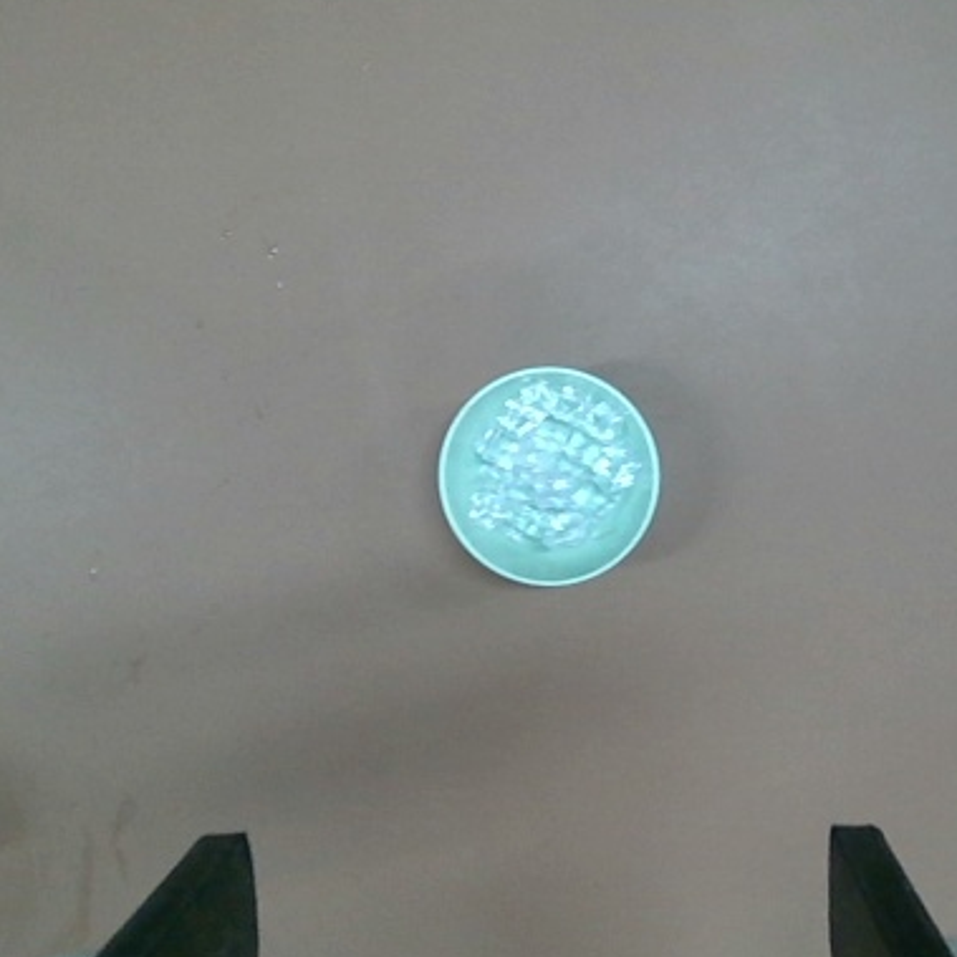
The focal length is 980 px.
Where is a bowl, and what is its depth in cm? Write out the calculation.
Location: (554, 481)
Endpoints: (438, 477), (660, 477)
Size in the image = 660 - 438 = 222 px
Physical size ~ 13.7 cm
Depth = focal length * physical size / size in the image = 980 * 13.7 / 222 = 60.5 cm
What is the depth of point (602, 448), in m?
0.621
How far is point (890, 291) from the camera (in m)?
0.633
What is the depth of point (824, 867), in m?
0.678
